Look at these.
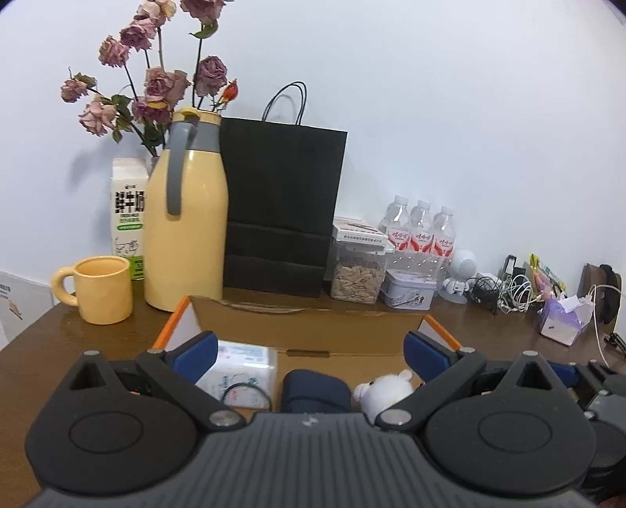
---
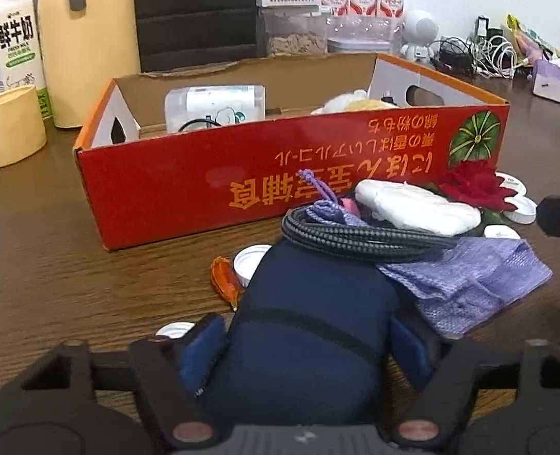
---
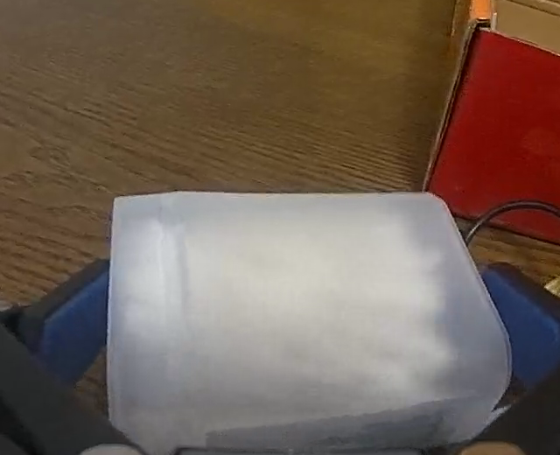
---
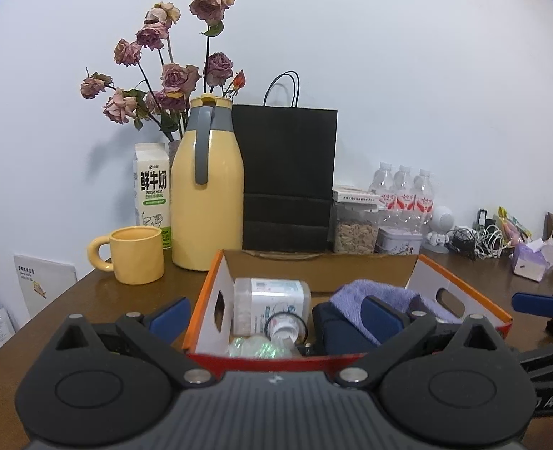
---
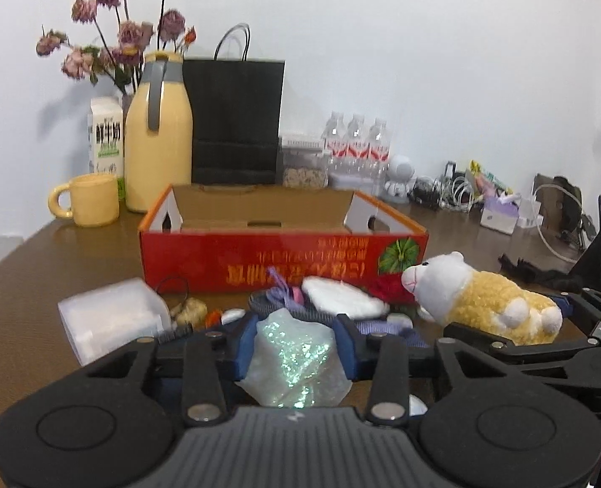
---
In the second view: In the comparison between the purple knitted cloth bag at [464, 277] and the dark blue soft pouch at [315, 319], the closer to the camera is the dark blue soft pouch.
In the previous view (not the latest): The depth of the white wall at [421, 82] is 62 centimetres.
